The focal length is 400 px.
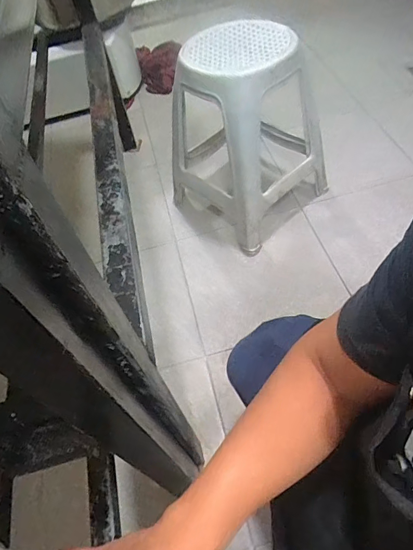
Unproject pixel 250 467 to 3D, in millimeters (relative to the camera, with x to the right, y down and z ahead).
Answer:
(43, 187, 386)

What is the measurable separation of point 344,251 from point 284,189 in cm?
24.0

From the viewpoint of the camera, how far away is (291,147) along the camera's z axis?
1.189m

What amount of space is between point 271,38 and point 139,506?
3.491 ft

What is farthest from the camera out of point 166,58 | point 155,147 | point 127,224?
point 166,58

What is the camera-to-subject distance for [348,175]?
1358 millimetres

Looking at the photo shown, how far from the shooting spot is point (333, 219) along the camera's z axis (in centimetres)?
114.9

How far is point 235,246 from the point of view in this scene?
44.07 inches

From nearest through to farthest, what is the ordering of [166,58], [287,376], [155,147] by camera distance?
[287,376], [155,147], [166,58]

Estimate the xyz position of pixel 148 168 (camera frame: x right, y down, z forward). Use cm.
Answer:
(-19.5, -35.8, 133.4)

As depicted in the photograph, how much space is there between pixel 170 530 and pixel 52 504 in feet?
2.059

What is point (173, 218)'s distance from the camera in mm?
1229

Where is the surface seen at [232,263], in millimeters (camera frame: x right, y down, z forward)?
(73, -31, 1101)

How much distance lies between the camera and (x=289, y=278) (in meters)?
1.075

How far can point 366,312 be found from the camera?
0.351m

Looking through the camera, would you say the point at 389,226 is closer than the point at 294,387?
No

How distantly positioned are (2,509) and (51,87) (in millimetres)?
1650

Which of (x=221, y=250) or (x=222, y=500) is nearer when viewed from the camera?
(x=222, y=500)

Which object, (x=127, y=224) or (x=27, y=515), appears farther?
(x=27, y=515)

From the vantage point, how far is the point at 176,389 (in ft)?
2.977

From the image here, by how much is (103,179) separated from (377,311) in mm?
556

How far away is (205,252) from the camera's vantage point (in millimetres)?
1130

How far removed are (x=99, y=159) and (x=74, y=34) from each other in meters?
0.854
